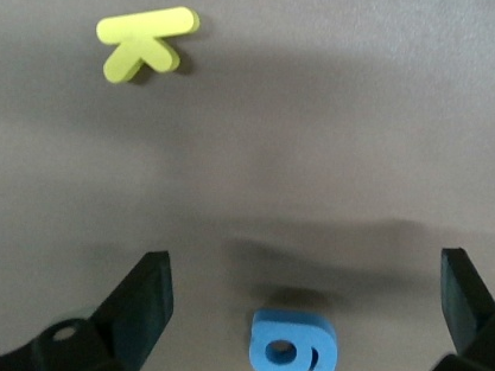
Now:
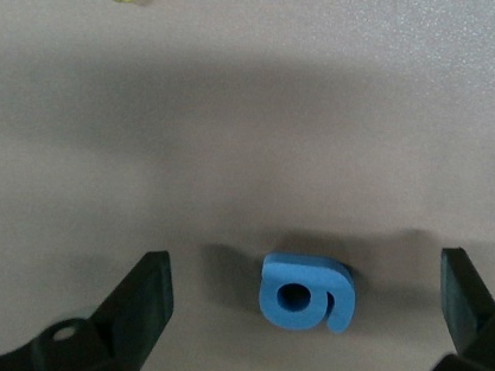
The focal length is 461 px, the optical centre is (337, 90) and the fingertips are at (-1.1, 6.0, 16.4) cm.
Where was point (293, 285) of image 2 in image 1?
[280, 341]
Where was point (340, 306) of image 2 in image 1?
[323, 360]
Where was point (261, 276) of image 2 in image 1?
[251, 332]
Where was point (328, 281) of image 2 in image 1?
[313, 338]
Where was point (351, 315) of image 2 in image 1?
[335, 366]
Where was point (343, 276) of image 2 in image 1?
[327, 333]
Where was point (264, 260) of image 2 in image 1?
[253, 316]
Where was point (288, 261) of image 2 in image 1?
[277, 319]
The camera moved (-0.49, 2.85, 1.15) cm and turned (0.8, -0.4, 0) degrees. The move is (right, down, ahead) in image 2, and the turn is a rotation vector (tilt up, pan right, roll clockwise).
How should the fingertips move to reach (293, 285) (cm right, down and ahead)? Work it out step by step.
In image 1: (280, 341)
Lens distortion: small
Corrected for the turn = (280, 341) rotated by (-0.8, 0.4, 0) degrees = (283, 349)
Parallax in y = 349 − 285 = 64 px
Pixels from centre = 349 − 90 = 259 px
Depth = (focal length × move down − pixels from centre × move ahead) / parallax = (461 × 2.85 − 259 × 1.15) / 64 = (1313.85 − 297.85) / 64 = 1016 / 64 = 15.9 cm
Right of the camera = (x − centre x) × depth / focal length = (293 − 337) × 15.9 / 461 = -1.5 cm
Down from the camera = (y − centre y) × depth / focal length = (285 − 90) × 15.9 / 461 = 6.7 cm
From the fingertips = (right, down, depth) − fingertips = (-1.5, 6.7, 15.9) − (-1.1, 6.0, 16.4) = (-0.4, 0.7, -0.5) cm
Between the fingers? yes
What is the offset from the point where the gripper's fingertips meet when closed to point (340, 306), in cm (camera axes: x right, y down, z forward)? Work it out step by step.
In image 1: (323, 360)
Lens distortion: small
Corrected for the turn = (323, 360) rotated by (-0.8, 0.4, 0) degrees = (326, 369)
Parallax in y = 369 − 306 = 63 px
Pixels from centre = 369 − 90 = 279 px
Depth = (focal length × move down − pixels from centre × move ahead) / parallax = (461 × 2.85 − 279 × 1.15) / 63 = (1313.85 − 320.85) / 63 = 993 / 63 = 15.8 cm
Right of the camera = (x − centre x) × depth / focal length = (340 − 337) × 15.8 / 461 = 0.1 cm
Down from the camera = (y − centre y) × depth / focal length = (306 − 90) × 15.8 / 461 = 7.4 cm
From the fingertips = (right, down, depth) − fingertips = (0.1, 7.4, 15.8) − (-1.1, 6.0, 16.4) = (1.2, 1.4, -0.6) cm
Between the fingers? maybe
